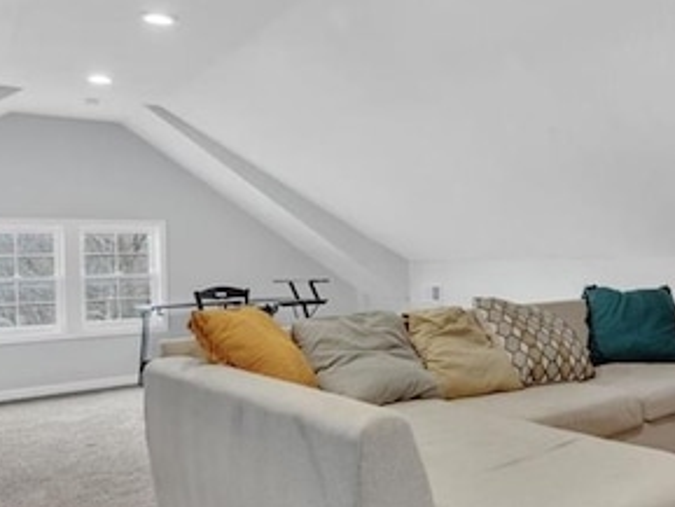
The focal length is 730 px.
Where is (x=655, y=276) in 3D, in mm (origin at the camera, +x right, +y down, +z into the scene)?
(2126, 155, 4574)

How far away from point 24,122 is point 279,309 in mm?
2681

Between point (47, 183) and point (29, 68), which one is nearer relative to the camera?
point (29, 68)

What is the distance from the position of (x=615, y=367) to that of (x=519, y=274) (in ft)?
6.87

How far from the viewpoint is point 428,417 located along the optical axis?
8.49ft

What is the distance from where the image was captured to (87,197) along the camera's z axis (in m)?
6.88

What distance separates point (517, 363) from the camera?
128 inches

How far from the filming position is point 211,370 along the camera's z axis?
245 cm

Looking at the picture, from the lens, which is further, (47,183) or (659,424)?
(47,183)

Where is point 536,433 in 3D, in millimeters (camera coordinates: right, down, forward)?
(648, 589, 2288)

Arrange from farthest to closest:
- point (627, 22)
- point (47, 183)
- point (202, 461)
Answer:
point (47, 183) > point (627, 22) > point (202, 461)

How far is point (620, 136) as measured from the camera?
11.5ft

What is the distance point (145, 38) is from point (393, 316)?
7.18 feet

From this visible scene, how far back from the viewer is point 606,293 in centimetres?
401

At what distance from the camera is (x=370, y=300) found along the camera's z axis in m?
7.81

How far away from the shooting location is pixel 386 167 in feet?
16.9

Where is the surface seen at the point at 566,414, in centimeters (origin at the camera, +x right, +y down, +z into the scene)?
(93, 65, 282)

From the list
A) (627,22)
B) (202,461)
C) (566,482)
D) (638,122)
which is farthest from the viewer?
(638,122)

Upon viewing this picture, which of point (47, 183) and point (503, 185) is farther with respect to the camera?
point (47, 183)

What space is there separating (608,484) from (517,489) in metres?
0.23

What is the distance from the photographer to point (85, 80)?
529cm

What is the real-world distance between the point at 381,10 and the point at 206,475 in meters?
2.18

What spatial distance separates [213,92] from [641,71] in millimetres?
3082
